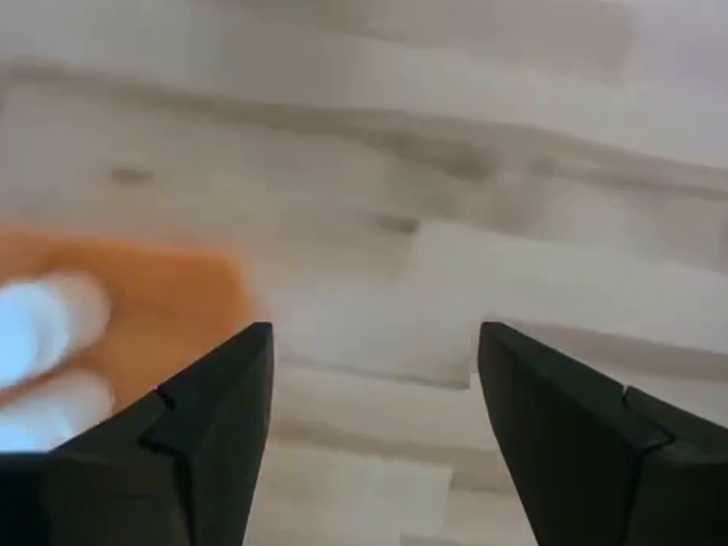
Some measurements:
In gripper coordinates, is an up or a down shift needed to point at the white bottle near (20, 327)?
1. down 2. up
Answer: 1
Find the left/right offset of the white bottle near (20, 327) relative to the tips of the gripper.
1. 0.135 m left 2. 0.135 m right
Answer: 1
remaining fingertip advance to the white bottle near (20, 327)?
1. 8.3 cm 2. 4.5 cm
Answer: 1
